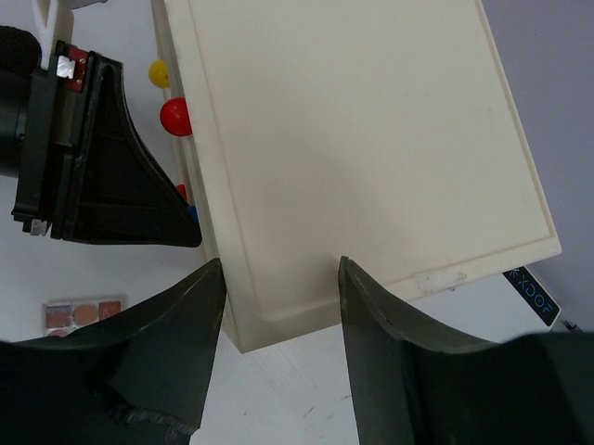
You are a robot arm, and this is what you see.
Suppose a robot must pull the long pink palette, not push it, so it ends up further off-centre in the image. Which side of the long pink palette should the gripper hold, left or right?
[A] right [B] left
[B] left
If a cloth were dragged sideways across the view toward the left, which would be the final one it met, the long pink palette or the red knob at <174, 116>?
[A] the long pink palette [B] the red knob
[A] the long pink palette
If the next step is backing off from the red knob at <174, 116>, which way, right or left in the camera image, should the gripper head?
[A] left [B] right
[B] right
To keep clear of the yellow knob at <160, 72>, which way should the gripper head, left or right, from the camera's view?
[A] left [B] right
[B] right
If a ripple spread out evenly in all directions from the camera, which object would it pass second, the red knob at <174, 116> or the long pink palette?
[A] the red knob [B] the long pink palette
[B] the long pink palette
